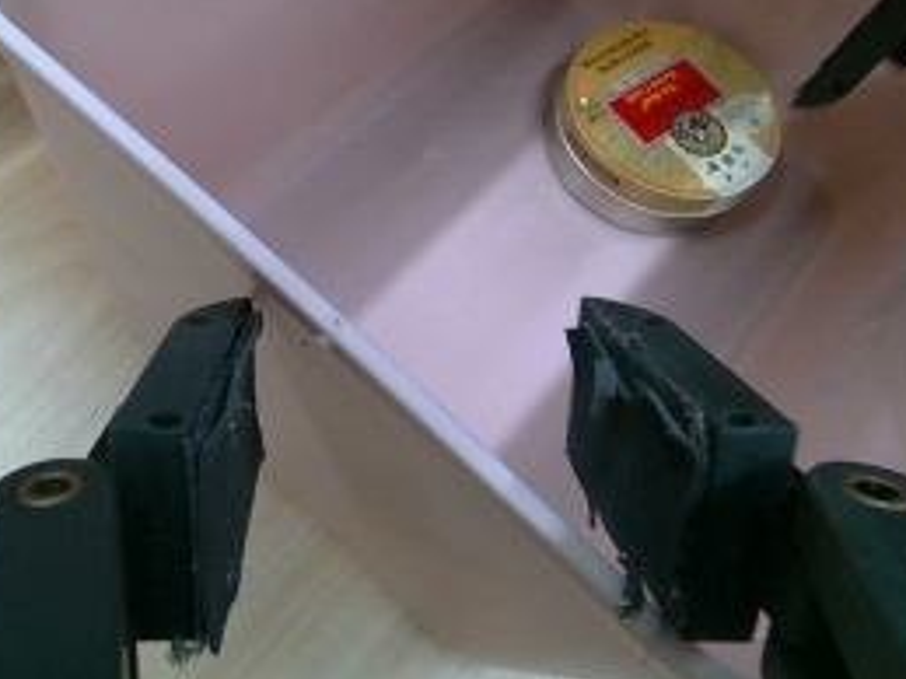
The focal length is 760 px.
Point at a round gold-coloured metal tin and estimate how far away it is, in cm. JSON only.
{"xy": [666, 138], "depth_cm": 23.2}
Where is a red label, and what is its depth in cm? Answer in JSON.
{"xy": [676, 92], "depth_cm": 23.8}
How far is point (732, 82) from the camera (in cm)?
24.1
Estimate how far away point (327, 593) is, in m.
0.196
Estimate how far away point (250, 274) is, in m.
0.089
